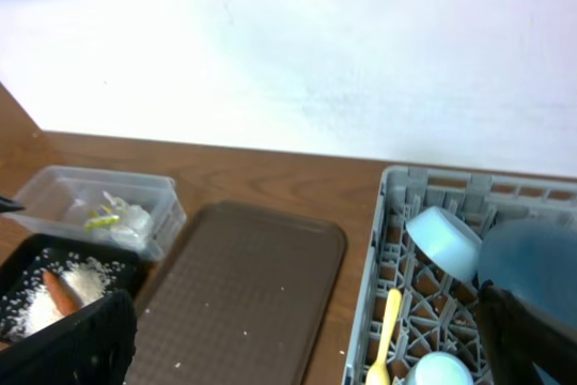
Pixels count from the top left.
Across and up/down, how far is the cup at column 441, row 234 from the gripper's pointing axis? 186 millimeters to the right; 171 millimeters down.
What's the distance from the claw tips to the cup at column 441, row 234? 409 millimeters.
